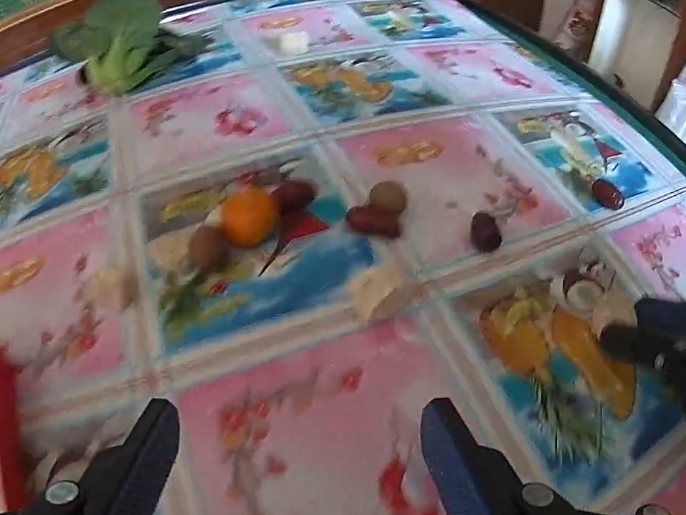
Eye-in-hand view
> To set a sponge in the same half of the image as the brown round fruit near <208, 252>, should the robot put it in the left or right half?
left
> Cutting the print down the middle and keeping only the right piece, would you still have most of the brown round fruit near <208, 252>?
no
